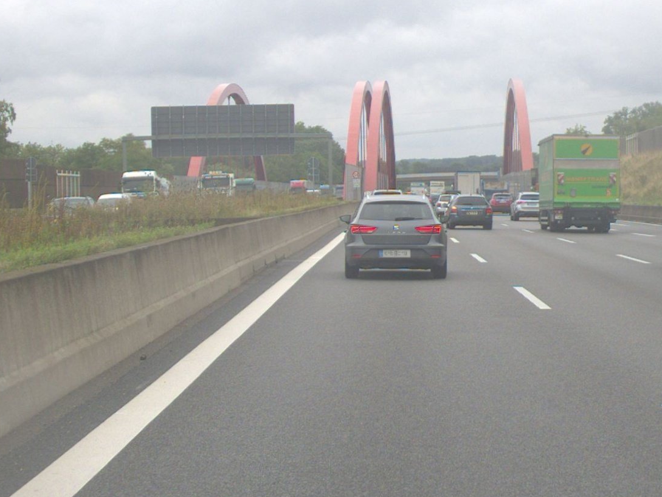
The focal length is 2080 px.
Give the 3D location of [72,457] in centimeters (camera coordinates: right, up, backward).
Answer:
(-144, -115, -1167)

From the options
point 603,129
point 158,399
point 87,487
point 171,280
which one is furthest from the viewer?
point 603,129

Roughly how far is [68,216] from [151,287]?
663 centimetres

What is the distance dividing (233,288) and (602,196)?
168 ft

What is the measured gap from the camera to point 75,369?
15132 mm

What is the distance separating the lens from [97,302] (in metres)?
16.7

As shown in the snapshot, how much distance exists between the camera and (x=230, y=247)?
29.3 meters

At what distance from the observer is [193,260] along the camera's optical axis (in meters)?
24.4

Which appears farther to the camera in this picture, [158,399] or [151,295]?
[151,295]

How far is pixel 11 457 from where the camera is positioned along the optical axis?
12.0 m

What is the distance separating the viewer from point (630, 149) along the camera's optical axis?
256ft

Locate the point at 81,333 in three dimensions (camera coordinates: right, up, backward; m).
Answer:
(-1.88, -0.63, -15.74)

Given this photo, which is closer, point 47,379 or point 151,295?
point 47,379

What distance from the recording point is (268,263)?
1398 inches

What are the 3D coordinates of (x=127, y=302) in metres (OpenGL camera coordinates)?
(-1.81, -0.47, -18.58)

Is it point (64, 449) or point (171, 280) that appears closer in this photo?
point (64, 449)

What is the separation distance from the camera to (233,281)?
2817cm

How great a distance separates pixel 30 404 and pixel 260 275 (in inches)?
779

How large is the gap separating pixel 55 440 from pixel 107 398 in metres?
2.55

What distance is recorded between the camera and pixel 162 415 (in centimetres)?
1401

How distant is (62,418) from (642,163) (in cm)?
6577

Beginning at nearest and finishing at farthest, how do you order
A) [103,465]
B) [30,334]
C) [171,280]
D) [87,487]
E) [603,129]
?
[87,487]
[103,465]
[30,334]
[171,280]
[603,129]

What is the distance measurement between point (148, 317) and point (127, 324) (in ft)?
5.01
